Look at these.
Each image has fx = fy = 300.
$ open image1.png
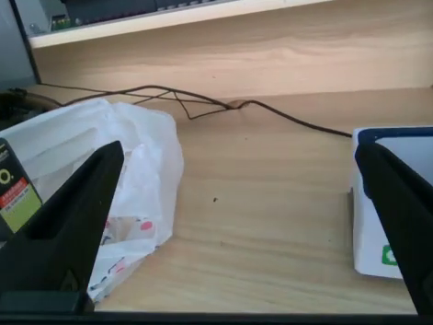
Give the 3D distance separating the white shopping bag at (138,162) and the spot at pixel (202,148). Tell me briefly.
Roughly 148 mm in a straight line.
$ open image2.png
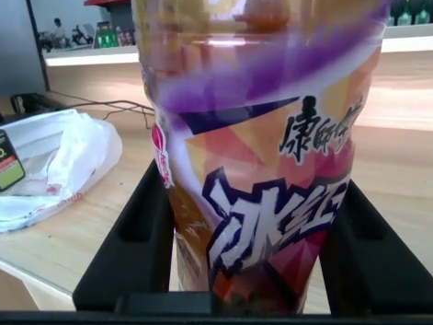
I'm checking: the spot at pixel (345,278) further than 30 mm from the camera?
Yes
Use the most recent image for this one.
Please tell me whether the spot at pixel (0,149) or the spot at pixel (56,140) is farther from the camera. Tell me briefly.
The spot at pixel (56,140), I'd say.
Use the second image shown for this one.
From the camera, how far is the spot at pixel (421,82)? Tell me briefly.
Depth: 471 mm.
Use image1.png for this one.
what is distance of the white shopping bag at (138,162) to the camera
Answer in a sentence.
I'd say 285 mm.
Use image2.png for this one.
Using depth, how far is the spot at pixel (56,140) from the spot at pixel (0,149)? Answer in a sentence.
It's about 117 mm.
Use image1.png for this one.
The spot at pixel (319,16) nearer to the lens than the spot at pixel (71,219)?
No
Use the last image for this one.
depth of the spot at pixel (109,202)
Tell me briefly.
440 mm, roughly.
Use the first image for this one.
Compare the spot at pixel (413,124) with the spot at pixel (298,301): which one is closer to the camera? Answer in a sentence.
The nearer one is the spot at pixel (298,301).
